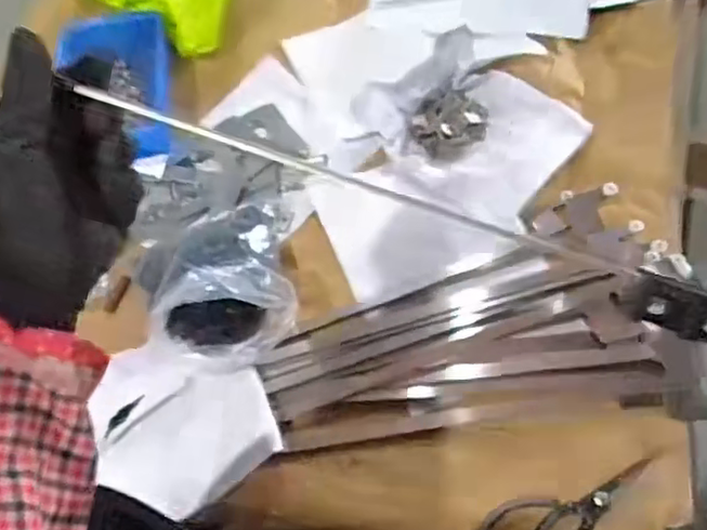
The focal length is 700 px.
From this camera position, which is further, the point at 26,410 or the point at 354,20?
the point at 354,20

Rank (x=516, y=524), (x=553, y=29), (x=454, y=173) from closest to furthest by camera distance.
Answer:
(x=516, y=524), (x=454, y=173), (x=553, y=29)

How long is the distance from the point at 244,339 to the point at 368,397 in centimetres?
14.1

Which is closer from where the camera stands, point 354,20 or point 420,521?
point 420,521

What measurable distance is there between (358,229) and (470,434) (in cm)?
24.4

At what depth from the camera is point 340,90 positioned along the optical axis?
3.007 feet

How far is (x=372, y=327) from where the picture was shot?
747 millimetres

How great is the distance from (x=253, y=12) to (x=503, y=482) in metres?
0.668

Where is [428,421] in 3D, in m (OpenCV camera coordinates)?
(0.075, 0.157, 0.698)

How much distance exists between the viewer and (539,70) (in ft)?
2.792

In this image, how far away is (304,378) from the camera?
2.366 feet

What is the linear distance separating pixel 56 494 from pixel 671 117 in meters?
0.781

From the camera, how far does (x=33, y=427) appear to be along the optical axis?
29.3 cm

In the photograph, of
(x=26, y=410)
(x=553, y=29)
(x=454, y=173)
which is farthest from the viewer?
(x=553, y=29)

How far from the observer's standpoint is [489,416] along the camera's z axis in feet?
2.263

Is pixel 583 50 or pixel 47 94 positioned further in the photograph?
pixel 583 50

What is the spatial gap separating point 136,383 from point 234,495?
15.0 centimetres

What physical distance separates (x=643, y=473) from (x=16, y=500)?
56.6cm

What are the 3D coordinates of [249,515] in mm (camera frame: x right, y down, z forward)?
(-98, 236, 656)

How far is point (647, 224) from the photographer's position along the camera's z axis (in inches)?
30.10

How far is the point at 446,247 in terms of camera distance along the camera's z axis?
744 mm

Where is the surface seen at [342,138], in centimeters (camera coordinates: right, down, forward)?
(-1.4, -16.0, 88.3)

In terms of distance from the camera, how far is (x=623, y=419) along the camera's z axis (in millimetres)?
671
